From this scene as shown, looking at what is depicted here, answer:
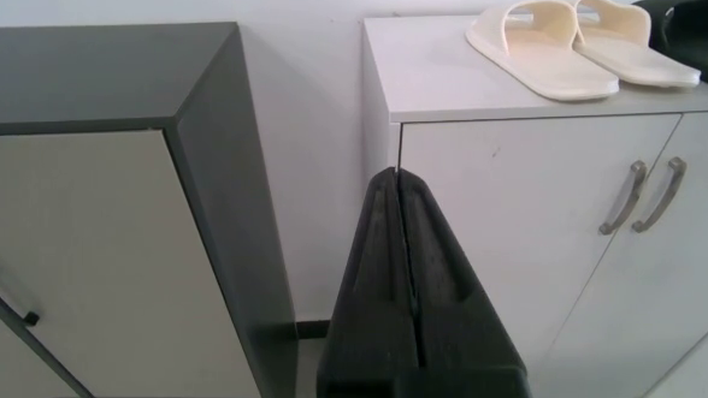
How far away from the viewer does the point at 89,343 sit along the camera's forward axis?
0.328 metres

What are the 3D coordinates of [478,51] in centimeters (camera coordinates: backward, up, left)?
(-27.6, 10.5, -8.9)

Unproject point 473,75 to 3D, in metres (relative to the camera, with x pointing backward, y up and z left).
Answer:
(-0.241, 0.077, -0.075)

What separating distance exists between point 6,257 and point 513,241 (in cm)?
34.5

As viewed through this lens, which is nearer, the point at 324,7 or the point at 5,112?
the point at 5,112

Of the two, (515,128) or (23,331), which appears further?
(23,331)

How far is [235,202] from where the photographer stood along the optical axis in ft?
1.065

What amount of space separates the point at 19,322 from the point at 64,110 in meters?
0.193

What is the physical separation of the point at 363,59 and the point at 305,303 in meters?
0.391

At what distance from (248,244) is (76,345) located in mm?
159

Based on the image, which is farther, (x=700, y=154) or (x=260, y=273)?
(x=260, y=273)

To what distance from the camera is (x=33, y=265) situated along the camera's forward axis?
272 mm

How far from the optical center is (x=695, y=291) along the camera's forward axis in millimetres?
346

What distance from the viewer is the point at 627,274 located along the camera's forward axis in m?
0.318

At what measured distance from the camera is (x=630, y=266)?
1.020 ft

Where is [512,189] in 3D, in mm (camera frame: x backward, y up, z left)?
(-244, 6, -100)

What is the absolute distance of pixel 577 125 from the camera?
0.220 m

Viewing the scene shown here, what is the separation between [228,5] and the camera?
343mm

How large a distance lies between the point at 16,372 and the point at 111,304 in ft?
0.451

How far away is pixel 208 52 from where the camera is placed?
0.956 feet

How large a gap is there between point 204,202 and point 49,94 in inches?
4.30
